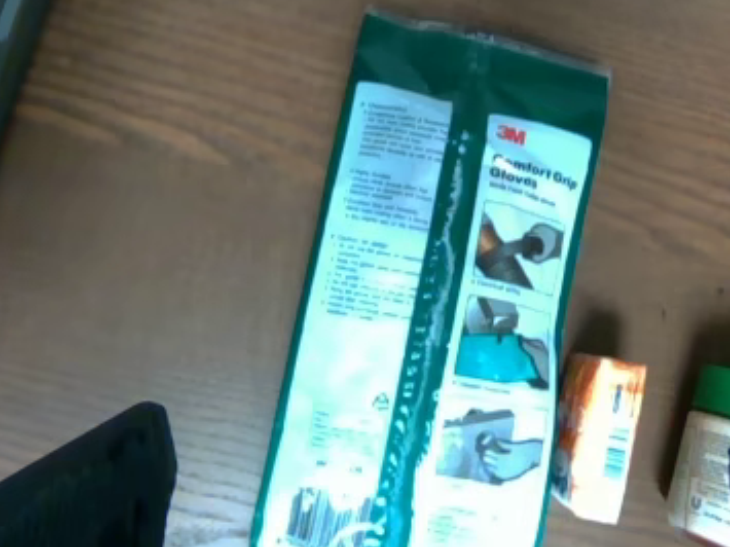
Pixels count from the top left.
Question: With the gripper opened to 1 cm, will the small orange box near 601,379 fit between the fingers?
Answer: nope

